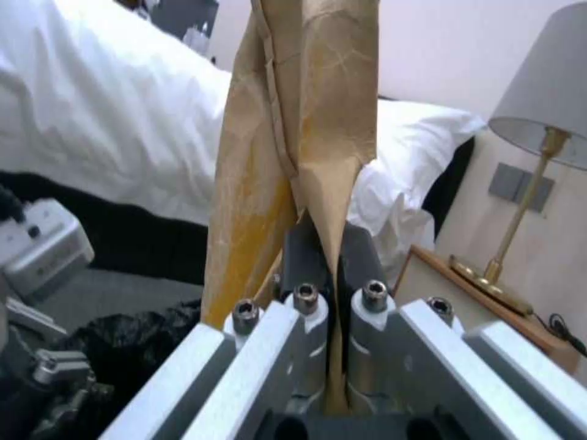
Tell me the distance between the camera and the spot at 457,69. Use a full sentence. The spot at 457,69 appears at a camera distance of 127.2 cm.
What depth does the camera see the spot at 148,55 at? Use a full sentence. In camera coordinates, the spot at 148,55 has a depth of 49.9 cm.
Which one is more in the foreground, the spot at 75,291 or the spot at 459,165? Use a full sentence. Measured from the camera, the closer of the spot at 75,291 and the spot at 459,165 is the spot at 75,291.
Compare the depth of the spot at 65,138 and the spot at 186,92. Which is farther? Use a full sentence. Between the spot at 186,92 and the spot at 65,138, the one that lies farther from the camera is the spot at 186,92.
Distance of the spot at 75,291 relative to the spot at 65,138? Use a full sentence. The distance of the spot at 65,138 from the spot at 75,291 is about 23.4 cm.
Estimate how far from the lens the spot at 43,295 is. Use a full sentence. The spot at 43,295 has a depth from the camera of 19.5 cm.
